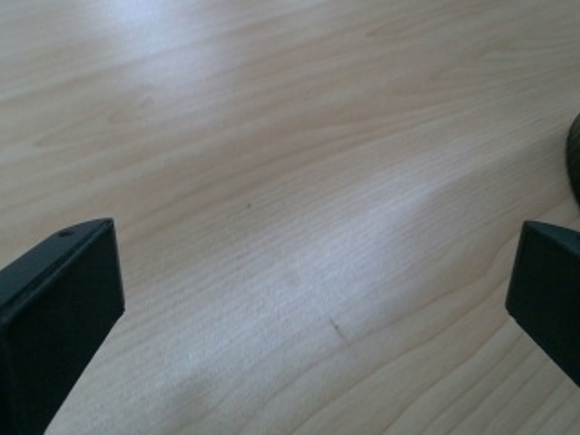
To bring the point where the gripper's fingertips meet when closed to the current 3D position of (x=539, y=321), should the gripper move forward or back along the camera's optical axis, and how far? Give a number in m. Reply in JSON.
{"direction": "back", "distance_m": 0.028}

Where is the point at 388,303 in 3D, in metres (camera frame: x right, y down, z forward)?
(0.043, 0.038, 0.173)

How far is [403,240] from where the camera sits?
7.46 inches

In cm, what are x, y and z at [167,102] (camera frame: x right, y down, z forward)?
(-7.1, -6.7, 22.5)

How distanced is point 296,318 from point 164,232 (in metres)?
0.072

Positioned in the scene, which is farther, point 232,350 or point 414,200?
point 414,200

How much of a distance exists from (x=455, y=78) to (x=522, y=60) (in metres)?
0.056

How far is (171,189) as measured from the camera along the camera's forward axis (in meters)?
0.195

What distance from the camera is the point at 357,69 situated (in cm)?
25.1

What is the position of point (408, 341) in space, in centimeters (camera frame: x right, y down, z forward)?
(4.9, 5.2, 16.5)

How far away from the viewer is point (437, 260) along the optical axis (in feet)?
0.608

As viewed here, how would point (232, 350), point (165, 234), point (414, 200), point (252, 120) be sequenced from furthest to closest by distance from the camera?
point (252, 120)
point (414, 200)
point (165, 234)
point (232, 350)

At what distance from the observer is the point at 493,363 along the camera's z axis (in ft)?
0.533

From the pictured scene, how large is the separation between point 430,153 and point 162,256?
15.1 centimetres

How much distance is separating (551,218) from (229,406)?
0.179 metres

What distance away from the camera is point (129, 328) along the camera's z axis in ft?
0.520

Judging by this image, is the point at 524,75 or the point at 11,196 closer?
the point at 11,196

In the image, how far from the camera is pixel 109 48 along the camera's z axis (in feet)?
0.810

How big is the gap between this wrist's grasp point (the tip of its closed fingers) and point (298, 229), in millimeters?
75

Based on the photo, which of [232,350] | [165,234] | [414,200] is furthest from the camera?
[414,200]

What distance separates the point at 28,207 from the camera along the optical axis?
184mm

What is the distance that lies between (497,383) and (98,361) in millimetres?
158

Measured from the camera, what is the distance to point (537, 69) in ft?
0.865

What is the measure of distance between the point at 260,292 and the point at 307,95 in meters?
0.126

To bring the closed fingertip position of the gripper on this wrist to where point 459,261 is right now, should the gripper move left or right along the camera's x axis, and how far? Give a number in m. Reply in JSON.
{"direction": "right", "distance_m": 0.073}

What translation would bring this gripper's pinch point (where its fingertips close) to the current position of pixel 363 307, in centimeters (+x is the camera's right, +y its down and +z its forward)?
(2.5, 3.1, 5.7)
